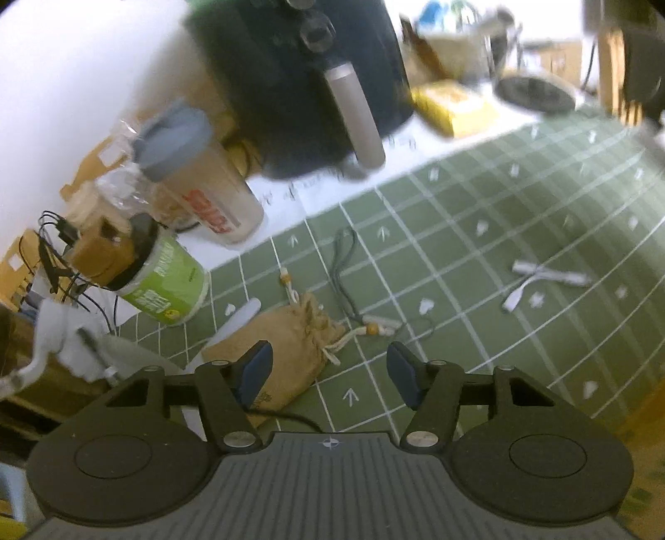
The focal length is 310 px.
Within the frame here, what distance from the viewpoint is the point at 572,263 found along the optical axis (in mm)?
240

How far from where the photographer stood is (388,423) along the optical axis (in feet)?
0.766

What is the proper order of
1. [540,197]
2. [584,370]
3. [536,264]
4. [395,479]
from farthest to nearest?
[540,197]
[536,264]
[584,370]
[395,479]

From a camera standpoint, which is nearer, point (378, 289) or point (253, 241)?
point (378, 289)

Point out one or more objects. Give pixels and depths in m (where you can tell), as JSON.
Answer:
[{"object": "burlap pouch", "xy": [283, 352], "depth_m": 0.278}, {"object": "grey cord", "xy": [337, 271]}]

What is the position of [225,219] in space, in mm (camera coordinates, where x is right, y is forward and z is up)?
(-122, 344, 67)

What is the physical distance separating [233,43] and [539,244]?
0.387 m

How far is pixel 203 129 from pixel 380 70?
23.0cm

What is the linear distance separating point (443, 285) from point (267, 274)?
0.196m

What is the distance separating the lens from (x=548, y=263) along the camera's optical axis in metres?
0.251

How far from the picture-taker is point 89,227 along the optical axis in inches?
9.49

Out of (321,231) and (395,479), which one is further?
(321,231)

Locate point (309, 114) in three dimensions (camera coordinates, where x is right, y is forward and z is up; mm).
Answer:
(-24, 336, 197)

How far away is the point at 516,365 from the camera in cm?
22.0

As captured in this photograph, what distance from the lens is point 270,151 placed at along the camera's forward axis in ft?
1.274

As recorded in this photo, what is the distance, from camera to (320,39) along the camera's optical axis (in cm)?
25.7

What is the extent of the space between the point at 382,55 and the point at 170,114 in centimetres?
26.2

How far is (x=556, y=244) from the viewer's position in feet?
0.842
